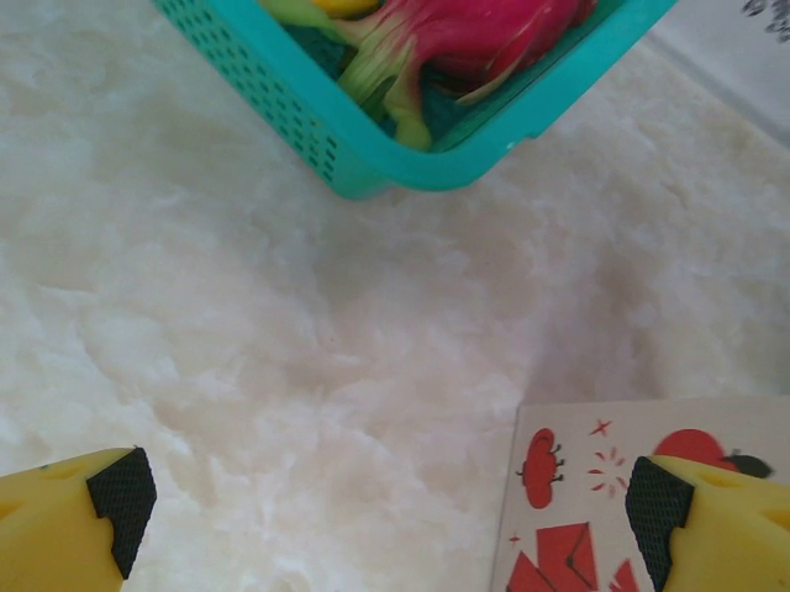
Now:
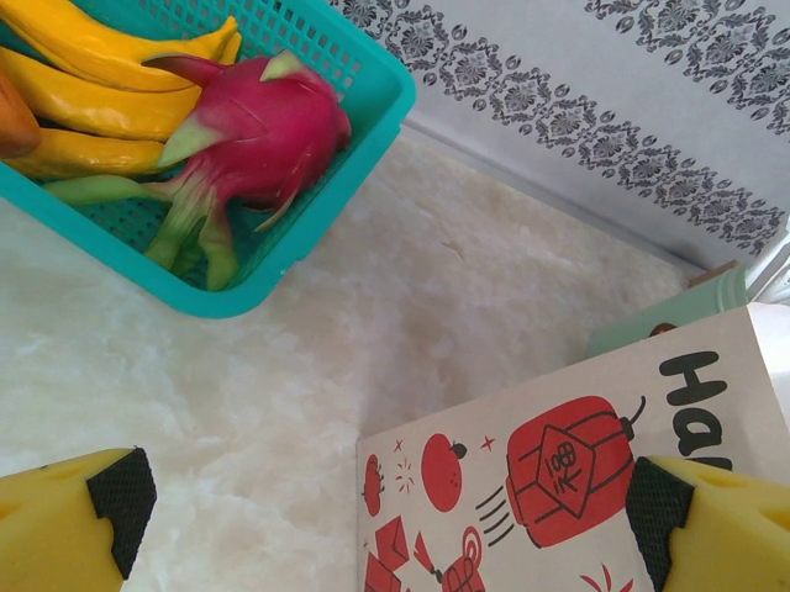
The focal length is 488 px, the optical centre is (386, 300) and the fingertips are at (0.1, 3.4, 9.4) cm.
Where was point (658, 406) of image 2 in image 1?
out of view
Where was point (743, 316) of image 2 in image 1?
out of view
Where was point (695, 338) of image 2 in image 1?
out of view
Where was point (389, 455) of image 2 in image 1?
[579, 437]
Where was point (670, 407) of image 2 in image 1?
out of view
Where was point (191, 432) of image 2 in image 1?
[328, 343]
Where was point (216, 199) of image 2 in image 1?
[414, 53]
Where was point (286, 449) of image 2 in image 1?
[434, 393]
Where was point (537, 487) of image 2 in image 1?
out of view
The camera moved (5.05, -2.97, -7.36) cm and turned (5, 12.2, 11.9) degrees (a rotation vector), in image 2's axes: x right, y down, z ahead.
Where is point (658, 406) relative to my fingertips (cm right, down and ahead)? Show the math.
In image 1: out of view, so can't triangulate
Estimated depth ≈ 14.7 cm
Right of the camera = (x − centre x) × depth ÷ focal length = (658 − 386) × 14.7 ÷ 488 = 8.2 cm
Down from the camera = (y − centre y) × depth ÷ focal length = (406 − 300) × 14.7 ÷ 488 = 3.2 cm
From the fingertips = (right, down, depth) − fingertips = (8.2, 3.2, 14.7) − (0.1, 3.4, 9.4) = (8.1, -0.2, 5.3) cm
Is that point where the fingertips would close? no
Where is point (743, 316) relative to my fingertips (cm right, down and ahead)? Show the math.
In image 1: out of view, so can't triangulate
Estimated depth ≈ 13.0 cm
Right of the camera ≈ 9.7 cm
Down from the camera ≈ 0.4 cm
From the fingertips = (right, down, depth) − fingertips = (9.7, 0.4, 13.0) − (0.1, 3.4, 9.4) = (9.6, -3.0, 3.6) cm
Is that point where the fingertips would close? no
